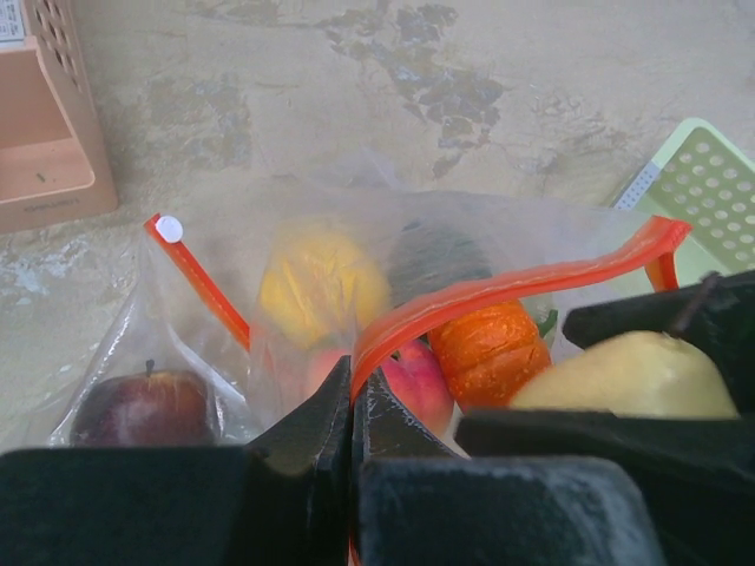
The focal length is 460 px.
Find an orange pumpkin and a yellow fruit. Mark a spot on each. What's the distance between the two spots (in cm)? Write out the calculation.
Orange pumpkin: at (491, 350), depth: about 21.3 cm
Yellow fruit: at (323, 289), depth: about 27.6 cm
Difference in the image plane: about 9.0 cm
Depth difference = 27.6 - 21.3 = 6.3 cm
Distance = sqrt(difference in the image plane^2 + depth difference^2) = sqrt(9.0^2 + 6.3^2) = 11.0 cm
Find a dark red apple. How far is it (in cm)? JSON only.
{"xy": [150, 407], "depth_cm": 24.4}
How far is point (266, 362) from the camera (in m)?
0.276
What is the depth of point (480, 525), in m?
0.030
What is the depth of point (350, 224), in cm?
35.0
